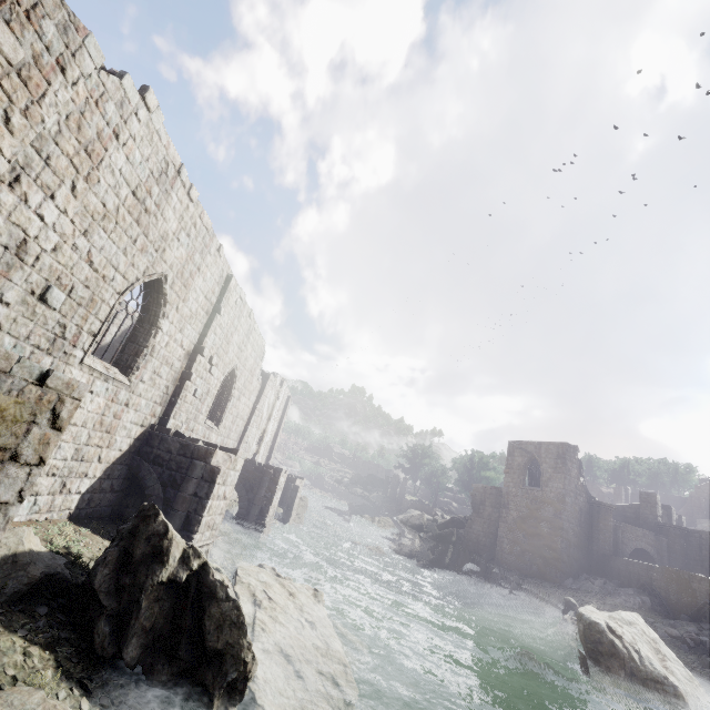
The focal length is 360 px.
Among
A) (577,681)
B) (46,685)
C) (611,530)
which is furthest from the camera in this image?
(611,530)

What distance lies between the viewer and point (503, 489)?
114ft

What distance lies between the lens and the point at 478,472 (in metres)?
67.4

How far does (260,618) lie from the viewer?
9227mm

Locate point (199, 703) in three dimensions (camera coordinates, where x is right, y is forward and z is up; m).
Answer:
(-2.61, 5.95, -5.85)

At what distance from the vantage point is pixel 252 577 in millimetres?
11320

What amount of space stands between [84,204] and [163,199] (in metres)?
2.60

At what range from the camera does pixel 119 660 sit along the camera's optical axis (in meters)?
6.14

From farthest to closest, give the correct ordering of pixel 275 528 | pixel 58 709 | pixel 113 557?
1. pixel 275 528
2. pixel 113 557
3. pixel 58 709

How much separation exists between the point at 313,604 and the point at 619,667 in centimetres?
1199

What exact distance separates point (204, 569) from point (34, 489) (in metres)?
4.68

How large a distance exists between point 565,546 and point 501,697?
19.9 metres

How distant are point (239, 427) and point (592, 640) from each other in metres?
19.2

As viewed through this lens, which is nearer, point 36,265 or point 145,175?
point 36,265

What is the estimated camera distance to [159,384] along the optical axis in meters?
12.0

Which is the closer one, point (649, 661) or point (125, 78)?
point (125, 78)

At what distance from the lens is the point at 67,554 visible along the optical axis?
7.98 metres

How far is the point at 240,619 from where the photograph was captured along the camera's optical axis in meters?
6.41

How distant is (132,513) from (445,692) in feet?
39.1

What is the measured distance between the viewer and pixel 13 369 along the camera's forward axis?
429cm

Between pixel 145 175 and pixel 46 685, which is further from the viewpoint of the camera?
pixel 145 175

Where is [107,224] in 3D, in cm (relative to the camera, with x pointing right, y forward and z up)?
(-571, 818, 300)

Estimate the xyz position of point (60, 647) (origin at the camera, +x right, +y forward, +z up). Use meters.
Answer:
(-4.72, 5.69, -4.69)
